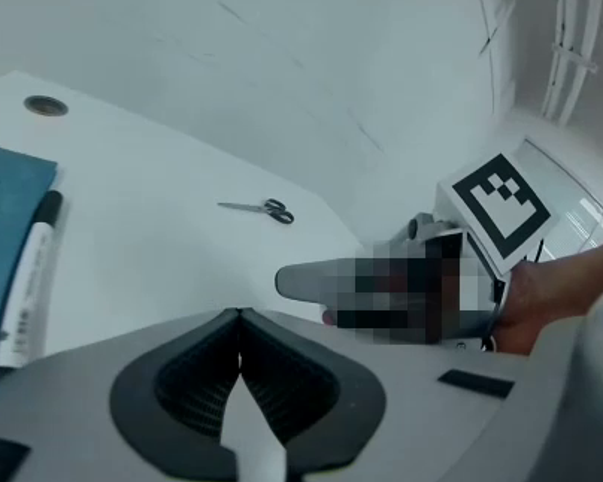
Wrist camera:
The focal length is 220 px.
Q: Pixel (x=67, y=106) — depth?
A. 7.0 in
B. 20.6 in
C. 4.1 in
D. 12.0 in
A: A
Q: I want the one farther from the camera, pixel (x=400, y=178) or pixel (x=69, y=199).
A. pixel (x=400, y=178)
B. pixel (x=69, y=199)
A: A
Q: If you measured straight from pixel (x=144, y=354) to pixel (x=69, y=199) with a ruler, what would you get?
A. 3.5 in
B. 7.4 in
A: B
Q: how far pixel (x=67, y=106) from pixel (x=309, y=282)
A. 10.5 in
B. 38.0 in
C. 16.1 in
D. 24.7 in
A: C
